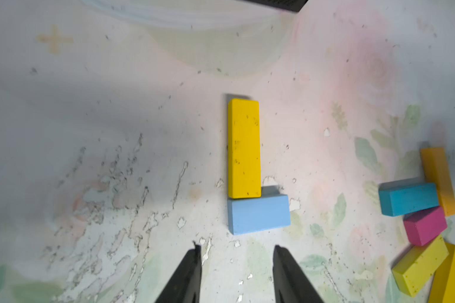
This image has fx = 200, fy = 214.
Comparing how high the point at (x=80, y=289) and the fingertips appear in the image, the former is lower.
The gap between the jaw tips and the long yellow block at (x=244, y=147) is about 104 millimeters.
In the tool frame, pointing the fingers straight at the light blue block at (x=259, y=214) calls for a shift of 19 millimeters right and 59 millimeters down.
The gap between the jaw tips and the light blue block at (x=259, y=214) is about 95 millimeters.
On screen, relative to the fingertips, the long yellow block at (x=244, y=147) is higher.
